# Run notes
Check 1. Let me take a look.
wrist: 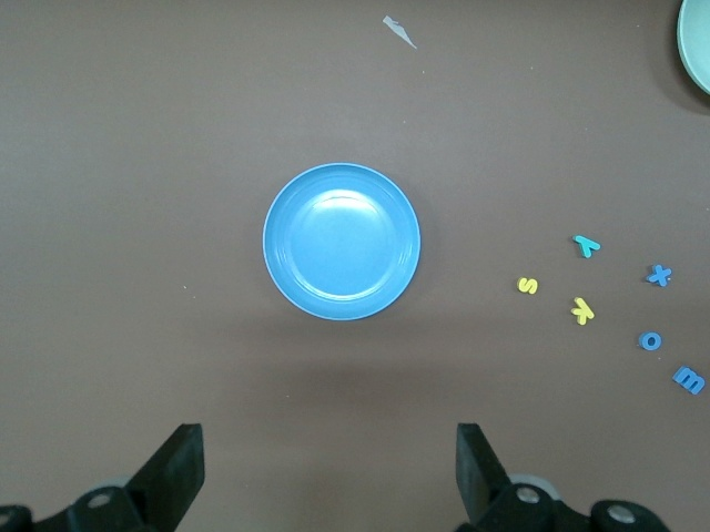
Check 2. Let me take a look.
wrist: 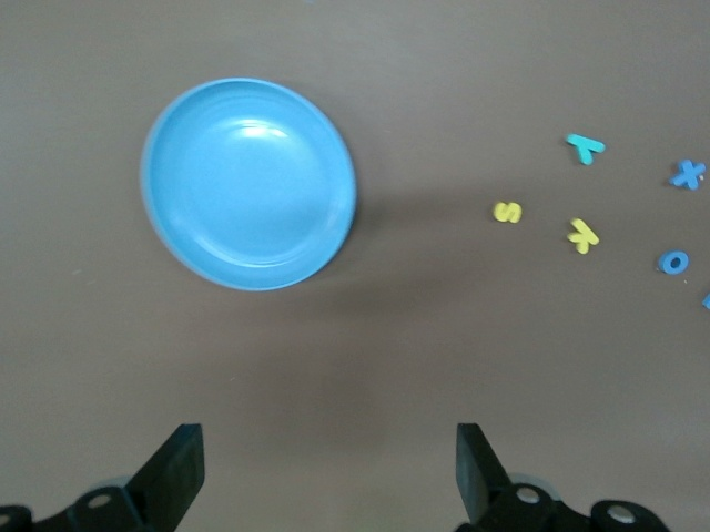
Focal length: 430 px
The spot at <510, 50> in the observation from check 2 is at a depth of 15.0 inches.
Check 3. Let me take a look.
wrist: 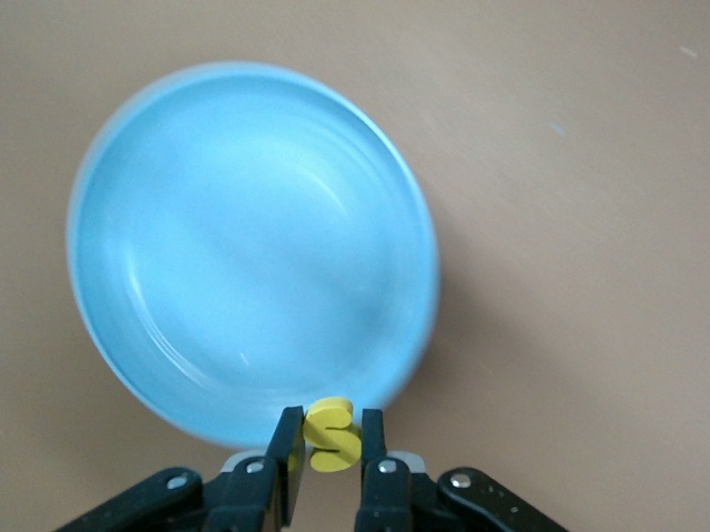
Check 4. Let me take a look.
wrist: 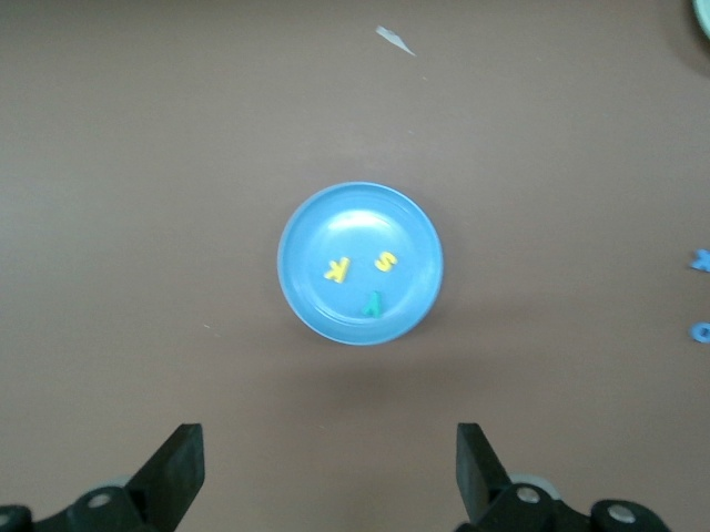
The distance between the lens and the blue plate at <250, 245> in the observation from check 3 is 9.2 inches.
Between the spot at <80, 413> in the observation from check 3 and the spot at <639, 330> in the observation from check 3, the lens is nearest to the spot at <639, 330> in the observation from check 3.
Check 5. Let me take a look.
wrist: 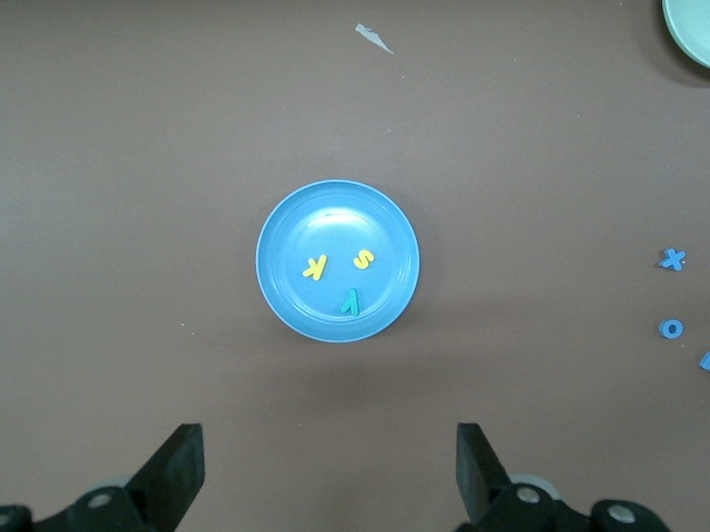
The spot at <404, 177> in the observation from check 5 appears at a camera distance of 20.9 inches.
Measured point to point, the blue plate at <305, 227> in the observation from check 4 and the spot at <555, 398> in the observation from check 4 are 15.1 inches apart.
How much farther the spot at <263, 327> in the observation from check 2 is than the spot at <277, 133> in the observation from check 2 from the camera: 2.9 inches.
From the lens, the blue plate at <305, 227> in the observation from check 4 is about 20.8 inches away.
